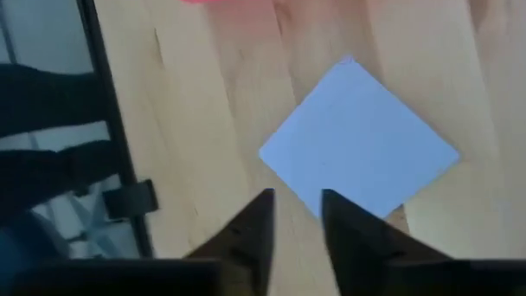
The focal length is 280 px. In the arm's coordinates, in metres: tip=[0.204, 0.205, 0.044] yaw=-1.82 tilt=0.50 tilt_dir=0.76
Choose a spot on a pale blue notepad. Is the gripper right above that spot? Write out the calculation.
Pale blue notepad: at (352, 145)
Going straight down, the gripper lands at: (334, 174)
Error right in the picture ≈ 0.010 m
Error up in the picture ≈ 0.017 m
Picture right, in the arm's axes = (cos(yaw), sin(yaw)) = (cos(-1.82), sin(-1.82)) = (-0.247, -0.969)
Picture up, in the arm's axes = (-sin(yaw), cos(yaw)) = (0.969, -0.247)
Move = error right * picture right + error up * picture up = 0.010 * (-0.247, -0.969) + 0.017 * (0.969, -0.247) = (0.014, -0.014) m
Target = tip + move = (0.204, 0.205) + (0.014, -0.014) = (0.218, 0.191) m
Distance to move = sqrt(0.014^2 + (-0.014)^2) = 0.01980 m
Lined up (within 0.02 m)? 0.01980 < 0.02, so yes
